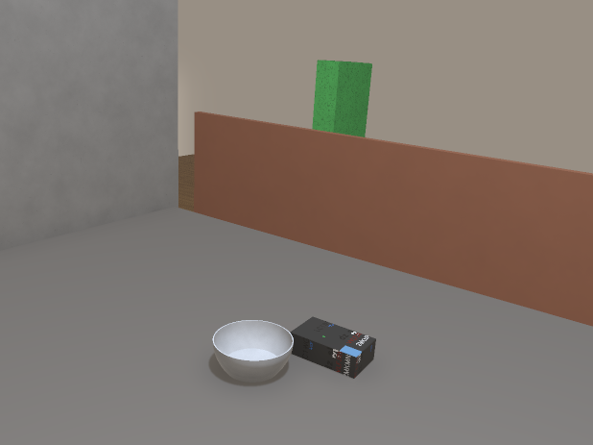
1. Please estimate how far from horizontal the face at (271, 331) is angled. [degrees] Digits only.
78
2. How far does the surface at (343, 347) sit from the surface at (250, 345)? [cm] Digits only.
12
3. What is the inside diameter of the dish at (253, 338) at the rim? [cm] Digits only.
9
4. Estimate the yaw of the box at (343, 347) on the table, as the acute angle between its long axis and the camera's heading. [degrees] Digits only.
58
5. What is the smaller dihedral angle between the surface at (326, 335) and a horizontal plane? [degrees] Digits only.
0
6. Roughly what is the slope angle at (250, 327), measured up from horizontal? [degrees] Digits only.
80
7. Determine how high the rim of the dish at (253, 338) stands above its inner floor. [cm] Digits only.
3
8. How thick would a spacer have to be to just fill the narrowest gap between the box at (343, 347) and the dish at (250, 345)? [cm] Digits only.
1
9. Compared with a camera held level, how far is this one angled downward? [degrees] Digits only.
17
